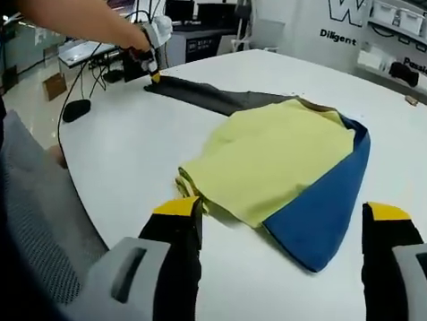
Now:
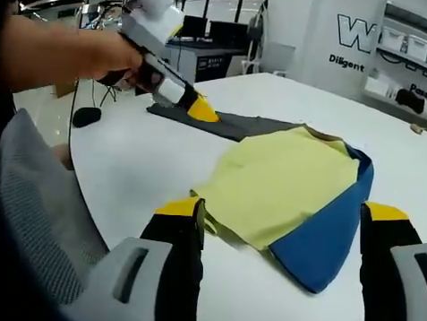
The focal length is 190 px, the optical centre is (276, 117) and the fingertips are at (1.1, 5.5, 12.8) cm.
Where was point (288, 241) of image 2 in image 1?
[283, 216]
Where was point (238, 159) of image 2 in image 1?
[228, 133]
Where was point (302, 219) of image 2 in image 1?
[297, 192]
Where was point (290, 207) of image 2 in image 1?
[284, 180]
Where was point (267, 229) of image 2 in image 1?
[260, 205]
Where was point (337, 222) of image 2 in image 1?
[335, 194]
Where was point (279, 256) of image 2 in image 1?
[275, 233]
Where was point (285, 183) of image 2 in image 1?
[278, 155]
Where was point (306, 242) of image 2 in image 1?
[302, 216]
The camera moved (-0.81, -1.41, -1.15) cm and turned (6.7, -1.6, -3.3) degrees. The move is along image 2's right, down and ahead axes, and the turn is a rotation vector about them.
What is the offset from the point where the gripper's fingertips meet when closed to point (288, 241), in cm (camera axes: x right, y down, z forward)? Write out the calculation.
In image 1: (283, 216)
Lens distortion: too large to triangulate
Depth ~ 19.5 cm
Right of the camera ~ 1.5 cm
Down from the camera ~ 15.2 cm
From the fingertips = (right, down, depth) - fingertips = (1.5, 15.2, 19.5) - (1.1, 5.5, 12.8) = (0.4, 9.7, 6.7) cm
Would the fingertips close on that exact spot? no
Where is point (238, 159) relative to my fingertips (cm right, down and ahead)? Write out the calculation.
In image 1: (228, 133)
Lens distortion: small
Corrected for the turn = (228, 133) rotated by (-6.7, 1.6, 3.3) degrees = (231, 153)
Parallax in x = 231 - 238 = -7 px, too small to triangulate
Depth ~ 35.4 cm
Right of the camera ~ -7.2 cm
Down from the camera ~ 8.0 cm
From the fingertips = (right, down, depth) - fingertips = (-7.2, 8.0, 35.4) - (1.1, 5.5, 12.8) = (-8.3, 2.5, 22.6) cm
Would the fingertips close on that exact spot? no
